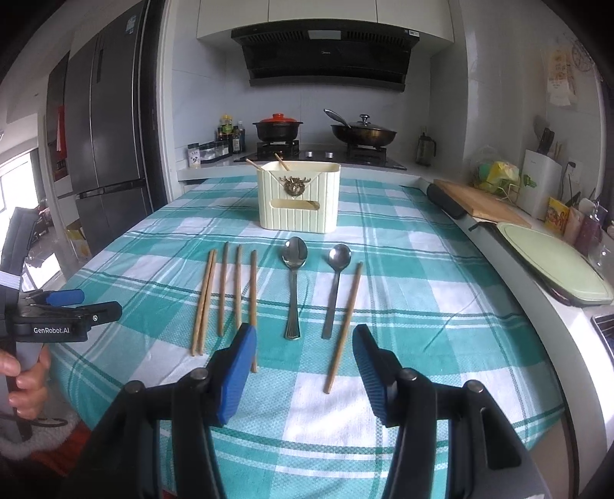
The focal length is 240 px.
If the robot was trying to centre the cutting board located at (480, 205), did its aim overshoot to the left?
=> yes
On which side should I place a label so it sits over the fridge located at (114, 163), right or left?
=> left
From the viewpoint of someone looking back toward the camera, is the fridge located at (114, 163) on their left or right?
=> right
